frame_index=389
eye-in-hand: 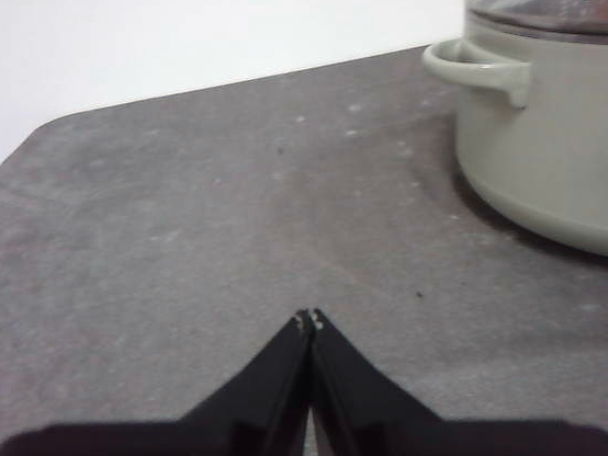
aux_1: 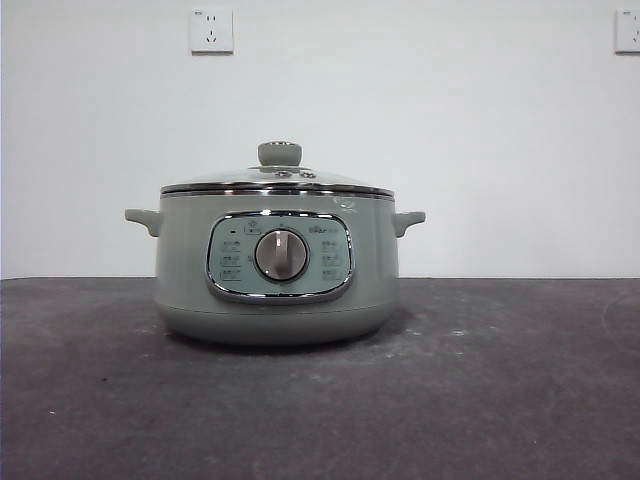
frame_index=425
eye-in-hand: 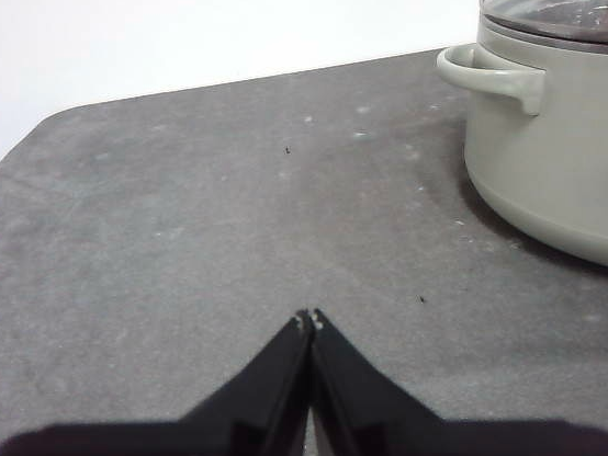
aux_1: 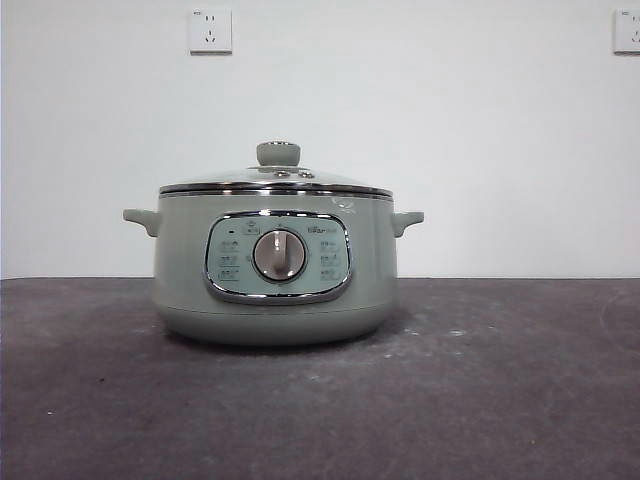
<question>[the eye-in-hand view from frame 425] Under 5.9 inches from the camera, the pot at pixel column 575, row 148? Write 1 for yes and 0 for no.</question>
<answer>0</answer>
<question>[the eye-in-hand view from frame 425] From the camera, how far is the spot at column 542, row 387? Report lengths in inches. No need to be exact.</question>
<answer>The estimated depth of the spot at column 542, row 387 from the camera is 10 inches.</answer>
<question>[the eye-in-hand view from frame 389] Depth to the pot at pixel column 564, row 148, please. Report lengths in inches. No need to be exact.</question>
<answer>The pot at pixel column 564, row 148 appears at a camera distance of 10 inches.</answer>
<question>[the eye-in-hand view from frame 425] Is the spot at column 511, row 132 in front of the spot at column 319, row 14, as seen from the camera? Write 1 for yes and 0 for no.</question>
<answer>1</answer>
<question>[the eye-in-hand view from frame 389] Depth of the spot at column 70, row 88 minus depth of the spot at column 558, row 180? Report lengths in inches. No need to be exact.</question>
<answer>The spot at column 70, row 88 is more remote from the camera than the spot at column 558, row 180 by 18 inches.</answer>
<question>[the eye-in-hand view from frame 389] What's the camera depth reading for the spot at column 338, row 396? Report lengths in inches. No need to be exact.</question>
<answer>Seen from the camera, the spot at column 338, row 396 lies at a depth of 3 inches.</answer>
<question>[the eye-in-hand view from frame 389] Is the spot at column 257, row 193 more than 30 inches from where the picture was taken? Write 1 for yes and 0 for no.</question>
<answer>0</answer>
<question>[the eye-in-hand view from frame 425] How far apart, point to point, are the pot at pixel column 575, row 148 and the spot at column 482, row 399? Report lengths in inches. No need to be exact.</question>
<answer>A string stretched from the pot at pixel column 575, row 148 to the spot at column 482, row 399 would measure 5 inches.</answer>
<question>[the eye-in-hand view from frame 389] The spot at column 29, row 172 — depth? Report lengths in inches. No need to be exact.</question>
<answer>The estimated depth of the spot at column 29, row 172 from the camera is 23 inches.</answer>
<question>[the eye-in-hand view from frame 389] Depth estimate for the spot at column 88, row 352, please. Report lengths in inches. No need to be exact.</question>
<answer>Seen from the camera, the spot at column 88, row 352 lies at a depth of 12 inches.</answer>
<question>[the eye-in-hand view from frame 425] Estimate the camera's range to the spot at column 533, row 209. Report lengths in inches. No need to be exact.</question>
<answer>Looking through the camera, the spot at column 533, row 209 is about 12 inches away.</answer>
